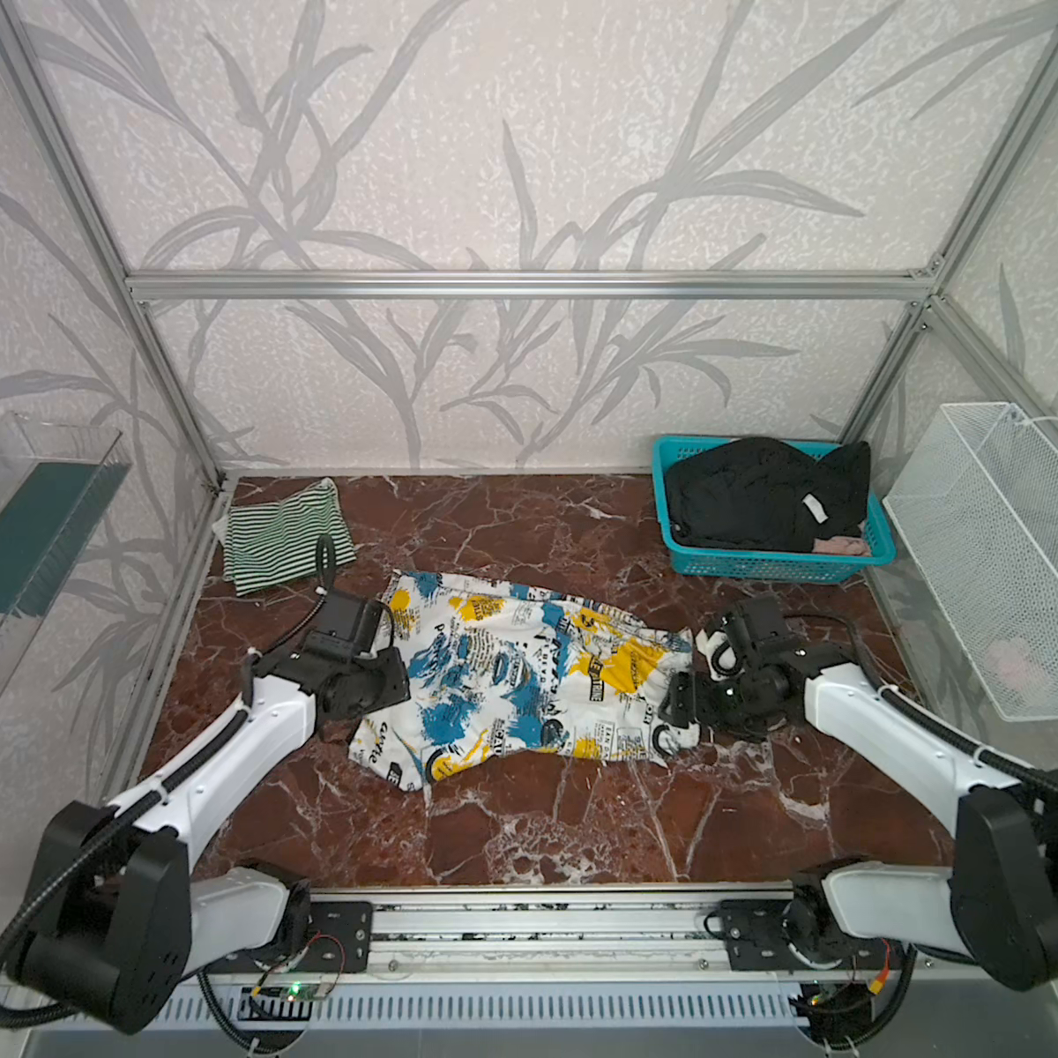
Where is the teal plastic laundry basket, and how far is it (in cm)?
(839, 559), 102.7 cm
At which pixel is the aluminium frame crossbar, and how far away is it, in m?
(143, 284), 0.957 m
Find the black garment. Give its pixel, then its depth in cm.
(763, 495), 106.6 cm
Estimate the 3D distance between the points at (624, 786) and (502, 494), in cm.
56.0
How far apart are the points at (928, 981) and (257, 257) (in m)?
1.256
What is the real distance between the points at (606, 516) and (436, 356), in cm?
41.0
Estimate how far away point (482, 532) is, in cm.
115.8
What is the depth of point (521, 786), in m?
0.870
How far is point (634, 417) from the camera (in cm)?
120.1
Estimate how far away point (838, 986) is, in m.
0.746
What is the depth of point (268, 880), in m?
0.639
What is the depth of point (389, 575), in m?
1.093
